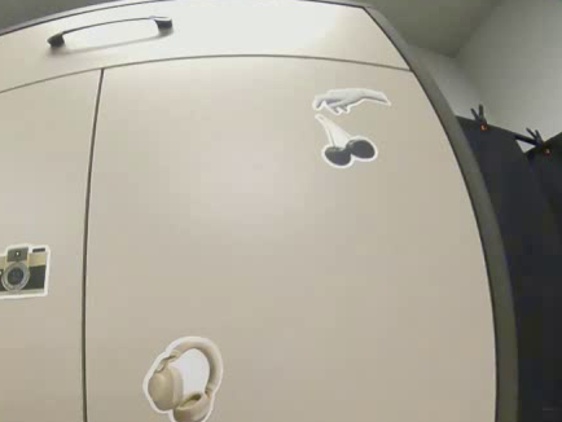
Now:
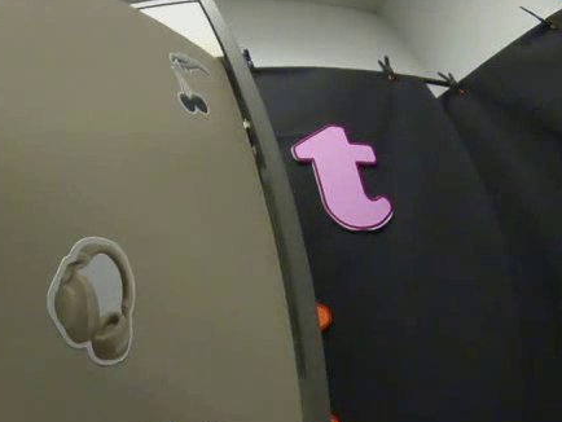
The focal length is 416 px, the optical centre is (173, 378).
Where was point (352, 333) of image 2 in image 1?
hidden
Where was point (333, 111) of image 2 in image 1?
hidden
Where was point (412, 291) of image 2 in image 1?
hidden
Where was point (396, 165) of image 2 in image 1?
hidden
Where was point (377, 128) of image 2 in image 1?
hidden
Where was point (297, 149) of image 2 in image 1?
hidden
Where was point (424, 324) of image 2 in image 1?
hidden
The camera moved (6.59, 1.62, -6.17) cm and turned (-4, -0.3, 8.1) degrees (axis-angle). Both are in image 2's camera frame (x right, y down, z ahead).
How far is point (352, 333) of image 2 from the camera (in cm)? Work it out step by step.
In image 1: hidden, so can't triangulate
Depth by eye ≈ 59.3 cm
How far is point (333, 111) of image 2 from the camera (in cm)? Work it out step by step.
In image 1: hidden, so can't triangulate
Depth by eye ≈ 57.9 cm
